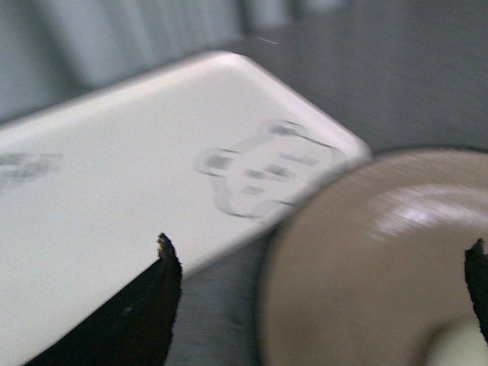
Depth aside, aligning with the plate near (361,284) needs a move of 0.04 metres to the right and 0.09 metres down.
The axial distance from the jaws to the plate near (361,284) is 0.08 metres.
